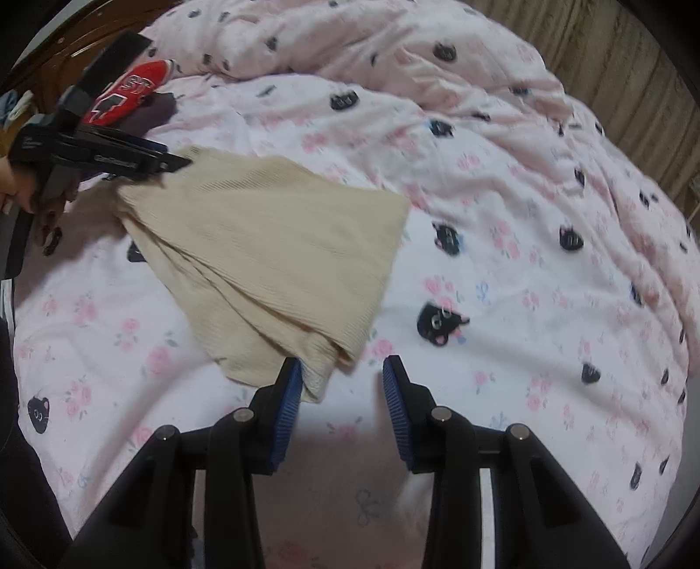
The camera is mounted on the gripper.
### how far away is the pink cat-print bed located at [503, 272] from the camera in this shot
0.186 metres.

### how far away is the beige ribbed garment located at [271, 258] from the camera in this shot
0.146 metres.

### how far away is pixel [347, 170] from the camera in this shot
0.237 metres.

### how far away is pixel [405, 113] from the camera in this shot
0.214 metres.

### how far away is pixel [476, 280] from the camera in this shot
0.185 metres.

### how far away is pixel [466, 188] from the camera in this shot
0.199 metres.

